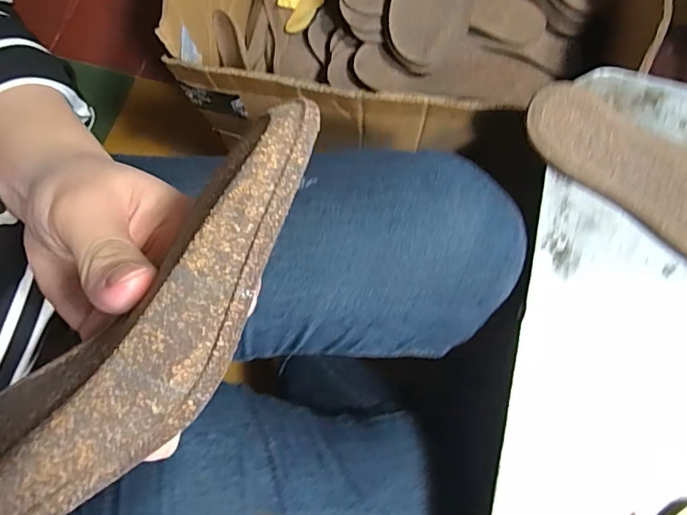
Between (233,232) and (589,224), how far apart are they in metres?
0.345

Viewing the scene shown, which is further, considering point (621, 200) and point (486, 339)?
point (486, 339)

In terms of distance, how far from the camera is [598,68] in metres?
0.409

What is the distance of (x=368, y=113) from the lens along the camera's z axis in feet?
1.578

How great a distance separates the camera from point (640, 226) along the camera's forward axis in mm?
379

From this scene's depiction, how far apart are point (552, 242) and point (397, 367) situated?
264 mm

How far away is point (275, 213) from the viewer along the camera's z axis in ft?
0.373

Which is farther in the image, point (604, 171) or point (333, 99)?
point (333, 99)

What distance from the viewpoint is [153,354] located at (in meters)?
0.123

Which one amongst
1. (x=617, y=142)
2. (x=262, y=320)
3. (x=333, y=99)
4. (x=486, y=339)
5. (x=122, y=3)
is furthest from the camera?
(x=122, y=3)

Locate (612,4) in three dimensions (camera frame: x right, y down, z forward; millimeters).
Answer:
(413, -392, 730)

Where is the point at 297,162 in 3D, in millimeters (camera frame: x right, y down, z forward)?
(-11, -23, 116)

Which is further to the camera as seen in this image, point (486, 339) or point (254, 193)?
point (486, 339)

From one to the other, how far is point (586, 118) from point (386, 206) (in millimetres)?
193

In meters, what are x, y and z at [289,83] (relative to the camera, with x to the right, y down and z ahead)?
(-0.052, -0.168, 0.454)

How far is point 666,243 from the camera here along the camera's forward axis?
37.5 cm

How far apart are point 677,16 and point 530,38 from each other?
0.608 metres

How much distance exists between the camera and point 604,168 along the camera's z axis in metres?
0.375

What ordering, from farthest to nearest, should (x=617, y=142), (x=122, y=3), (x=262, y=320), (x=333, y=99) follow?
(x=122, y=3), (x=333, y=99), (x=617, y=142), (x=262, y=320)

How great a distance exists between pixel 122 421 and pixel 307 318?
0.205m

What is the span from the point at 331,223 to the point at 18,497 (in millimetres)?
207

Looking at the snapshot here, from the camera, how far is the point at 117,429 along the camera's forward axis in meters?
0.121

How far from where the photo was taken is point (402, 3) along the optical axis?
1.887 ft
